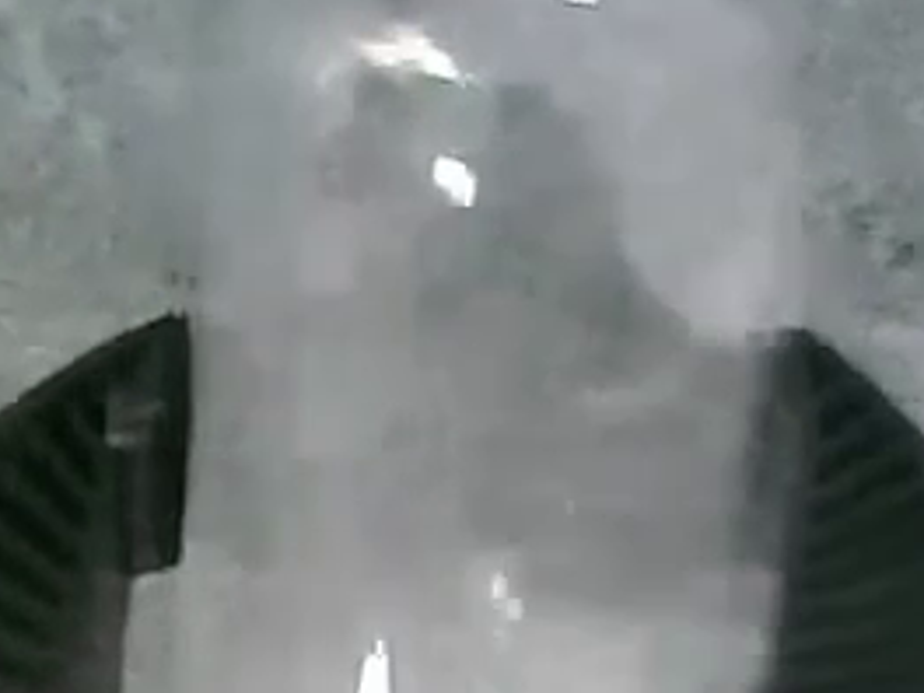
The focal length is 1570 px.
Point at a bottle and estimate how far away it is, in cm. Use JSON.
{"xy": [505, 243], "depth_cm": 12.7}
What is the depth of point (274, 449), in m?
0.133
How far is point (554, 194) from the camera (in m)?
0.126
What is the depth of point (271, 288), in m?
0.129
